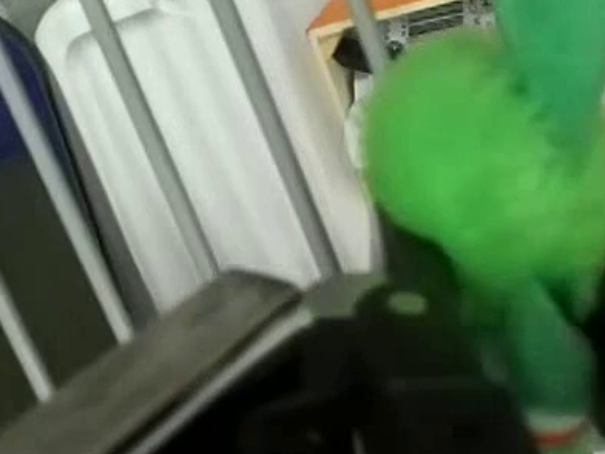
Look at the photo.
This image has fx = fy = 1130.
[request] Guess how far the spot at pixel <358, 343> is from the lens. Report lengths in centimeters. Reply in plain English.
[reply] Maybe 12.1 cm.
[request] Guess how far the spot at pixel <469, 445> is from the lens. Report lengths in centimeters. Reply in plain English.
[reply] Maybe 9.9 cm.
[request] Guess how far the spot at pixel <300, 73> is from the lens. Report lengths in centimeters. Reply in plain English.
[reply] Maybe 63.3 cm.
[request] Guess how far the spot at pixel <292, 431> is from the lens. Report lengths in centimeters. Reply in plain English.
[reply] Maybe 10.7 cm.
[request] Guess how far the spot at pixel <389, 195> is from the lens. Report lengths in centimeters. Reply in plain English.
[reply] Maybe 16.3 cm.
